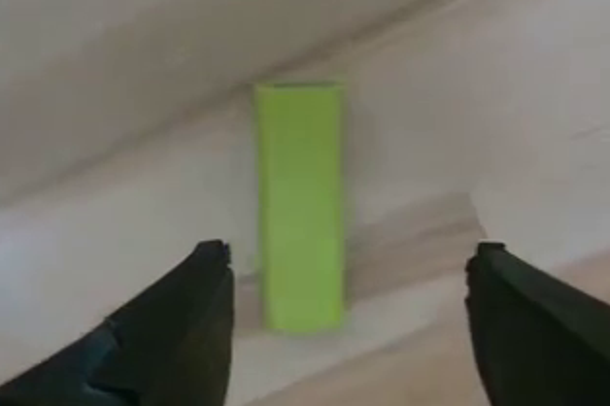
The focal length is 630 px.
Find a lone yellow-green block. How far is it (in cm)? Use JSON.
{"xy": [304, 201], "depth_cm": 18.5}
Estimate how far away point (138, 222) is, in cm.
19.9
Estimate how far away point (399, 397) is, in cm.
22.1
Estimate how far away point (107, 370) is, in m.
0.06
